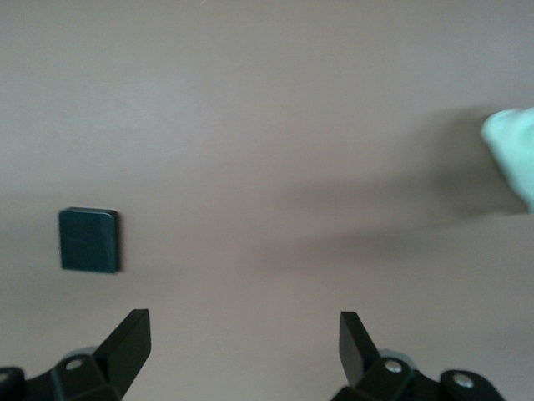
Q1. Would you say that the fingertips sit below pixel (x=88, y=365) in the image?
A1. no

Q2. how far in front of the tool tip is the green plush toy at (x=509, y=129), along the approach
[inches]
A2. 7.5 in

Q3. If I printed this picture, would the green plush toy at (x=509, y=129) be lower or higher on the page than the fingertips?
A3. higher

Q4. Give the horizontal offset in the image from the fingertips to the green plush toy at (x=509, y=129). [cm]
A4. right 27.0 cm

